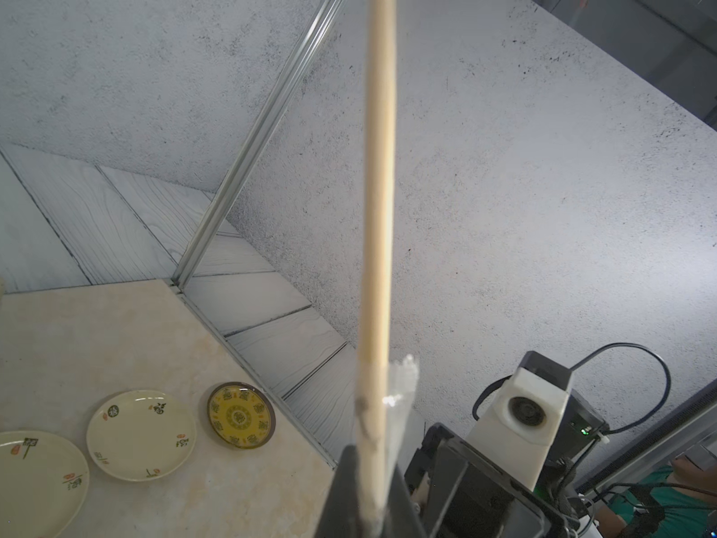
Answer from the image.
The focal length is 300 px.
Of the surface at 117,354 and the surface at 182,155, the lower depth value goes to the surface at 117,354.
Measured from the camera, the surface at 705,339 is fifty-two centimetres away.
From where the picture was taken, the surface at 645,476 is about fifty-four centimetres away.
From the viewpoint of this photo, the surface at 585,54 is fifty-five centimetres away.
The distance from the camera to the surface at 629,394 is fifty-six centimetres.
